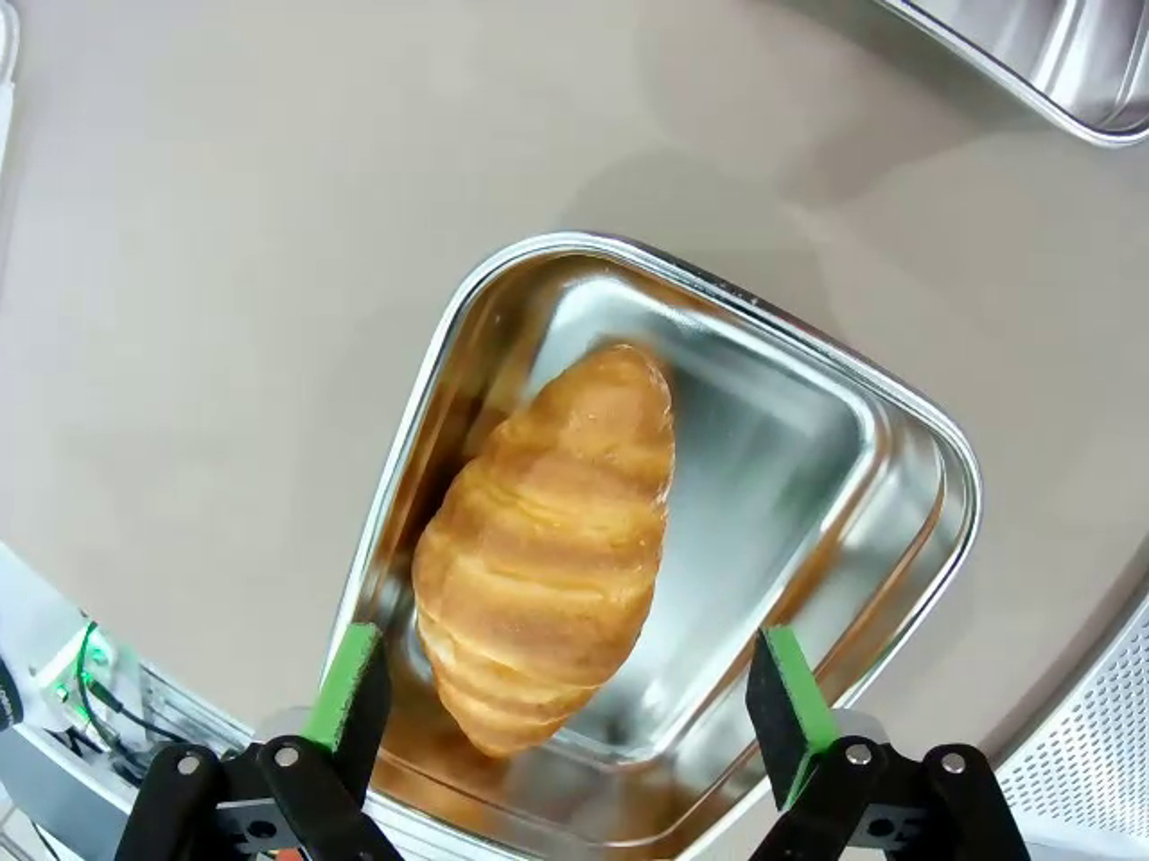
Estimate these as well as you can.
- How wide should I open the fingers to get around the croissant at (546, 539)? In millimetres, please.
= 63
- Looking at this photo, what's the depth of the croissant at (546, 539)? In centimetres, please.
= 16.3
